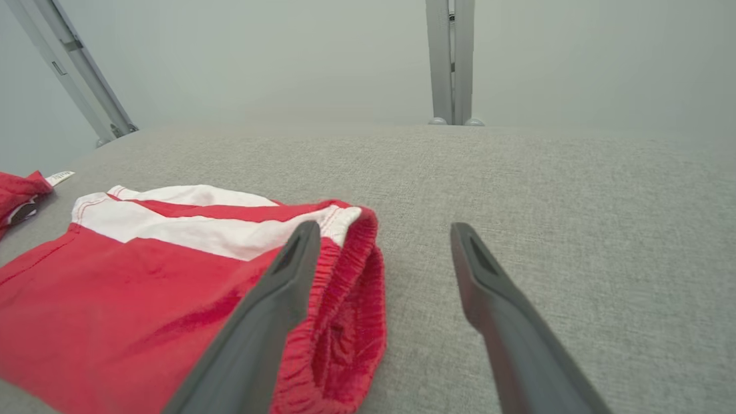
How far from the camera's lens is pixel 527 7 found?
1.599 ft

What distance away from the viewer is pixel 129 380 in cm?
15.0

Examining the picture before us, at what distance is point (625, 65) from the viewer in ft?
1.585

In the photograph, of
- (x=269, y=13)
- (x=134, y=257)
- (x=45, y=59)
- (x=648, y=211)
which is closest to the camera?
(x=648, y=211)

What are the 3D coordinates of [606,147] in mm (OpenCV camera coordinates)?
(207, -52, 279)

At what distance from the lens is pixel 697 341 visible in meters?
0.141

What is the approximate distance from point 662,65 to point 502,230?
1.603 ft

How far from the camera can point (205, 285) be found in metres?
0.202

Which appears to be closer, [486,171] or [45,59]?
[486,171]

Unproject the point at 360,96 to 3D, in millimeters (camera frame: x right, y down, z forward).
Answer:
(-14, -230, 684)

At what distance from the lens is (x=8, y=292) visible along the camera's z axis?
237 millimetres

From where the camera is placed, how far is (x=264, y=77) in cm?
74.0

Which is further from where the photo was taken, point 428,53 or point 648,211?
point 428,53

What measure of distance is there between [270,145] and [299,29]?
379mm

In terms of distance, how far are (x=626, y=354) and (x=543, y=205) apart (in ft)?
0.343

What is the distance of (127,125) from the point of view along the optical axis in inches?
40.37

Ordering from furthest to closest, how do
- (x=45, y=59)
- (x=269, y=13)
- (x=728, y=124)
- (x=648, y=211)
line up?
(x=45, y=59), (x=269, y=13), (x=728, y=124), (x=648, y=211)

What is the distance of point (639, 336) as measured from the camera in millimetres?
147

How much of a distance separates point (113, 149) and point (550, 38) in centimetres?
68.5

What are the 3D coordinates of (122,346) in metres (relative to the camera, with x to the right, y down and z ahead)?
(-0.126, 0.072, 0.168)

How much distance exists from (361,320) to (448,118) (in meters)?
0.560

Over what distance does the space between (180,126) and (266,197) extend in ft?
1.081

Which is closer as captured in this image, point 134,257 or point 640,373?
point 640,373
